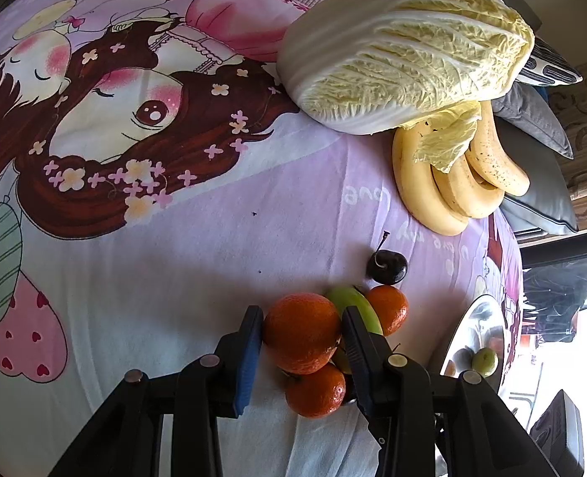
Can you see whether the spot at (142, 337) or the spot at (302, 273) is farther from the camera? Answer: the spot at (302, 273)
What's the z-distance of the spot at (495, 200) from the camera (cm)? Answer: about 22.2 cm
Find the distance between the spot at (353, 412) and the camera. I need it in cm. Answer: about 15.6 cm
Which sits in front relative to the camera, the spot at (288, 378) or the spot at (171, 419)? Answer: the spot at (171, 419)
What distance separates the spot at (226, 454) from the camera (cm)? Answer: about 10.9 cm
